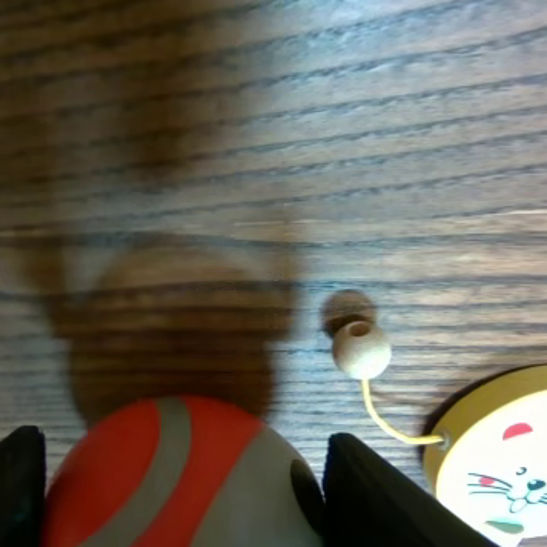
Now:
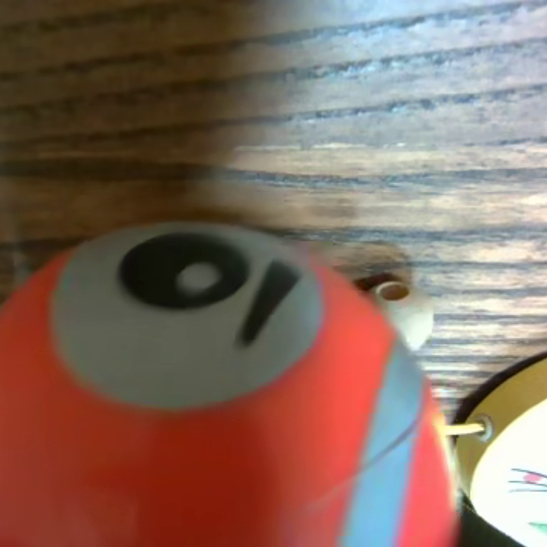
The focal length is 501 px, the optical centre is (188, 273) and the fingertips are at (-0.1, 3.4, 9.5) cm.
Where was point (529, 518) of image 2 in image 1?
[488, 517]
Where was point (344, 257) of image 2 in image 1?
[322, 302]
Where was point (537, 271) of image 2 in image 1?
[474, 311]
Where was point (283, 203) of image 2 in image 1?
[272, 262]
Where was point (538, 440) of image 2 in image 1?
[487, 448]
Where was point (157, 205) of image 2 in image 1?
[176, 264]
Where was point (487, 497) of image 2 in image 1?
[452, 498]
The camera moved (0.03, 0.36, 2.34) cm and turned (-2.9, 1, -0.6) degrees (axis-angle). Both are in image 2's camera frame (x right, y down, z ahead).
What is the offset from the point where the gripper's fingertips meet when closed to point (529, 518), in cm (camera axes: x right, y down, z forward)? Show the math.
Same point in image 1: (488, 517)
Lens distortion: small
Without the rotation = (488, 517) rotated by (2.9, -1, 0.6) degrees = (467, 487)
Shift in x = 467 - 529 = -62 px
Pixels from centre = 467 - 188 = 279 px
Depth = (focal length * move right - pixels from centre * move ahead) / shift = (501 * 0.03 - 279 * 2.34) / (-62) = (15.03 - 652.86) / (-62) = -637.83 / (-62) = 10.3 cm
Right of the camera = (x - centre x) * depth / focal length = (529 - 188) * 10.3 / 501 = 7.0 cm
Down from the camera = (y - centre y) * depth / focal length = (518 - 273) * 10.3 / 501 = 5.0 cm
Offset = (right, down, depth) - fingertips = (7.0, 5.0, 10.3) - (-0.1, 3.4, 9.5) = (7.1, 1.6, 0.8) cm
Between the fingers? no
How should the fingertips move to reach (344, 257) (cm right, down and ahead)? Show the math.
Same point in image 1: (322, 302)
Lens distortion: small
Without the rotation = (322, 302) rotated by (2.9, -1, 0.6) degrees = (312, 278)
Shift in x = 312 - 344 = -32 px
Pixels from centre = 312 - 188 = 124 px
Depth = (focal length * move right - pixels from centre * move ahead) / shift = (501 * 0.03 - 124 * 2.34) / (-32) = (15.03 - 290.16) / (-32) = -275.13 / (-32) = 8.6 cm
Right of the camera = (x - centre x) * depth / focal length = (344 - 188) * 8.6 / 501 = 2.7 cm
Down from the camera = (y - centre y) * depth / focal length = (257 - 273) * 8.6 / 501 = -0.3 cm
Offset = (right, down, depth) - fingertips = (2.7, -0.3, 8.6) - (-0.1, 3.4, 9.5) = (2.8, -3.7, -0.9) cm
Between the fingers? no
